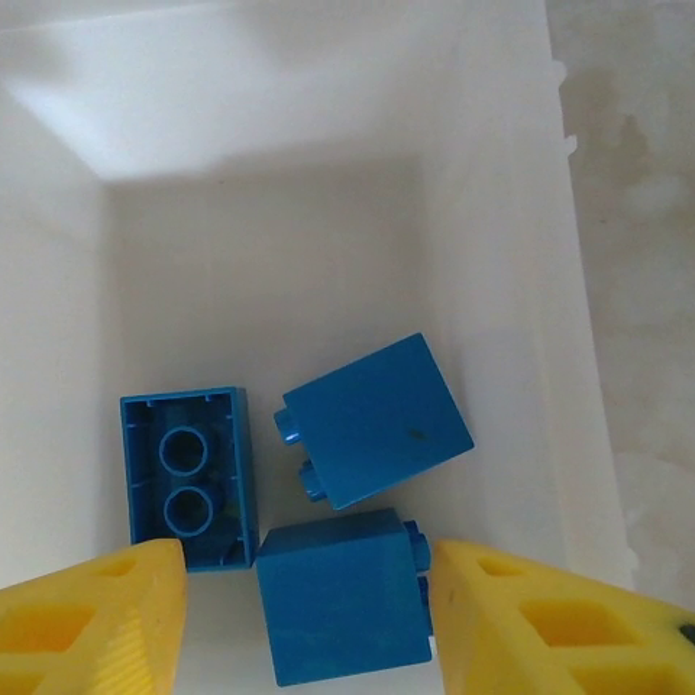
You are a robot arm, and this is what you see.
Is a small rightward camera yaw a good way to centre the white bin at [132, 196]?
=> no
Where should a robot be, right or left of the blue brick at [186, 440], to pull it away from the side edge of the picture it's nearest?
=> right
